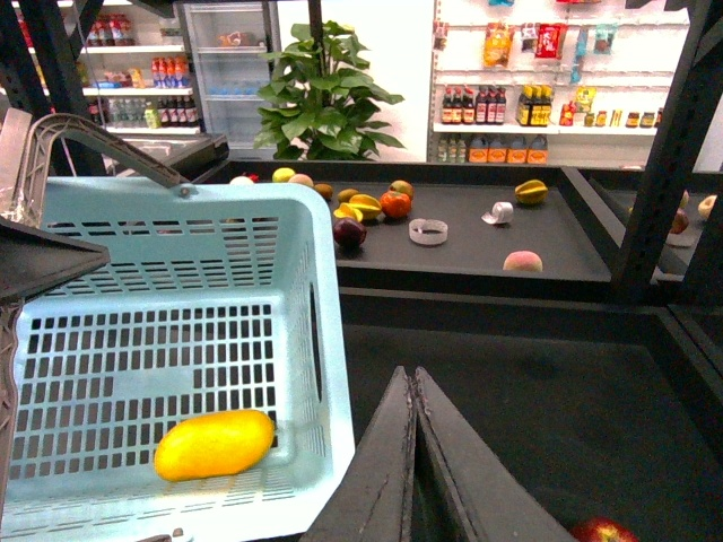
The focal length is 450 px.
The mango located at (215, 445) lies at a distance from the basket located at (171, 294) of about 7.5 in.
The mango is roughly 2.5 in across.
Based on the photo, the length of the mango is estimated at 4.8 in.
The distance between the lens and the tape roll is 45.8 in.
